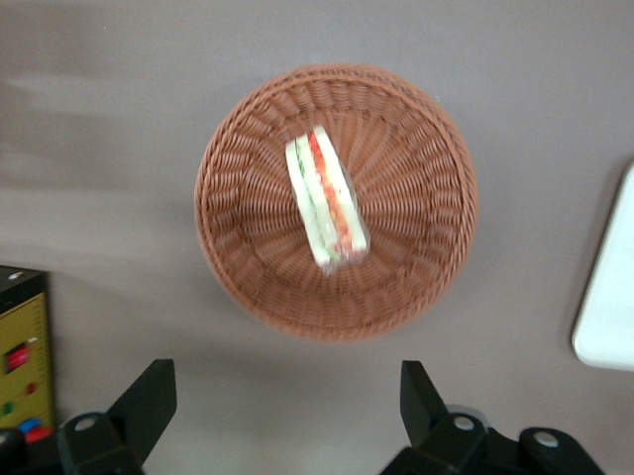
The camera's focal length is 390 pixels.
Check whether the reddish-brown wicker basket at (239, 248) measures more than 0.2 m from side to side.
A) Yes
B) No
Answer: A
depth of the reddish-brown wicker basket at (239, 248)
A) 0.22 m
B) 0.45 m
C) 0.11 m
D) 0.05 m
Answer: B
